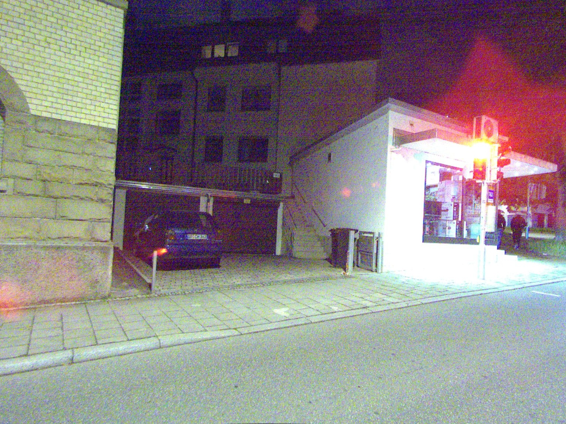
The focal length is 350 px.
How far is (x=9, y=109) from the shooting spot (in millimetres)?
4800

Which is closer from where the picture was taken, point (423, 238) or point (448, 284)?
point (448, 284)

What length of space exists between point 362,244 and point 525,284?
3729 mm

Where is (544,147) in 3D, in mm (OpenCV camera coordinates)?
(10899, -2567, 14982)

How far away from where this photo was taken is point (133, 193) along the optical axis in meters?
11.8

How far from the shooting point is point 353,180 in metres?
10.6

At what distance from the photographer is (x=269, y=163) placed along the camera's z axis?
59.8 ft

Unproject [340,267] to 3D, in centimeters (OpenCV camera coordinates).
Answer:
(148, 139, 911)

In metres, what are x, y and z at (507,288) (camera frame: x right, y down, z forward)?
(4.84, 1.59, 7.70)

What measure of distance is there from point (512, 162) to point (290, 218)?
7922mm

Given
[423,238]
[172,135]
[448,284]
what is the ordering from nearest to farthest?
1. [448,284]
2. [423,238]
3. [172,135]

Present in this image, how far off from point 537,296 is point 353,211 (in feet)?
15.8

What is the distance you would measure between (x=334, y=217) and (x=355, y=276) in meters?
4.06

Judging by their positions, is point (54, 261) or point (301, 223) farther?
point (301, 223)

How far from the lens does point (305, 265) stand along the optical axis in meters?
9.33

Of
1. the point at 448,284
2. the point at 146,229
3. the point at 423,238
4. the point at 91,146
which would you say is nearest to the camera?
the point at 91,146

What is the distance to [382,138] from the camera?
919 cm

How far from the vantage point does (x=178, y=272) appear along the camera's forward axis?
7725mm

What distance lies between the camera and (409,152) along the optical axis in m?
9.60

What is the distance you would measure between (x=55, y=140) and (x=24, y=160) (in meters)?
0.50

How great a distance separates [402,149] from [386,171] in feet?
2.77

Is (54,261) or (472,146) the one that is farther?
(472,146)

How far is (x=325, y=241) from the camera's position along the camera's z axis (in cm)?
1236
